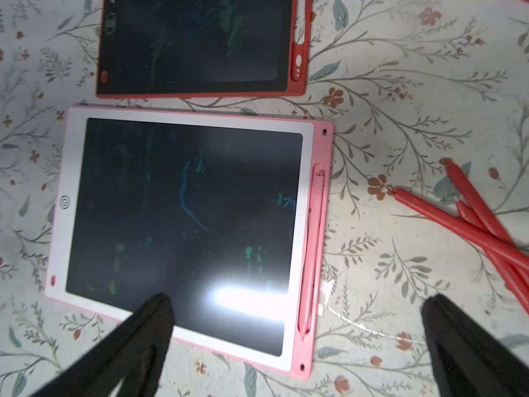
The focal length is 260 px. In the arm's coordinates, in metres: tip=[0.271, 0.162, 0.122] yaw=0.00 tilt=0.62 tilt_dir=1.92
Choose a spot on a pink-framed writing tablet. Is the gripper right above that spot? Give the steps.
Pink-framed writing tablet: pixel (183, 215)
Spot straight below the gripper: (338, 248)
Gap right in the picture ≈ -0.137 m
Gap up in the picture ≈ 0.021 m
Picture right, in the arm's axes = (cos(yaw), sin(yaw)) = (cos(0.00), sin(0.00)) = (1.000, 0.000)
Picture up, in the arm's axes = (-sin(yaw), cos(yaw)) = (0.000, 1.000)
Move = gap right × picture right + gap up × picture up = -0.137 × (1.000, 0.000) + 0.021 × (0.000, 1.000) = (-0.137, 0.021) m
New position = tip + move = (0.271, 0.162) + (-0.137, 0.021) = (0.134, 0.183) m
Length of the move = √((-0.137)² + 0.021²) = 0.139 m
Lined up (within 0.02 m)? 0.139 ≥ 0.02, so no
